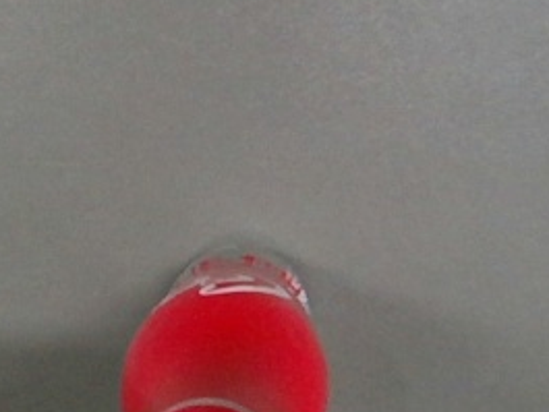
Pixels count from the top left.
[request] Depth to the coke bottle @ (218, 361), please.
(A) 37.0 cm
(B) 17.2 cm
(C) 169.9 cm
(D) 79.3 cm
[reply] (B)
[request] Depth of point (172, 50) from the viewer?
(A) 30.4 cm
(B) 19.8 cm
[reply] (A)
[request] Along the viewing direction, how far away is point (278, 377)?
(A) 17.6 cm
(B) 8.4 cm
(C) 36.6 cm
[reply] (A)
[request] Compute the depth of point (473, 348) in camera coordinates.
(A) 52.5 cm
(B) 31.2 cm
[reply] (B)
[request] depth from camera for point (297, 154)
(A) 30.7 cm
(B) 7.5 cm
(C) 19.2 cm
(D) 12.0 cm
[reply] (A)
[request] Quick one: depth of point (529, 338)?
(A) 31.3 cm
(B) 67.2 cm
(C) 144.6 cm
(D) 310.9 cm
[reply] (A)
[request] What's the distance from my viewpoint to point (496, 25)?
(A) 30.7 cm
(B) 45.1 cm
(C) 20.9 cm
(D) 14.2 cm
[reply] (A)
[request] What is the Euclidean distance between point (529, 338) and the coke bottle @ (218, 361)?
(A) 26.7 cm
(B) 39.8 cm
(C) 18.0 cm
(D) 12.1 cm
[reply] (C)
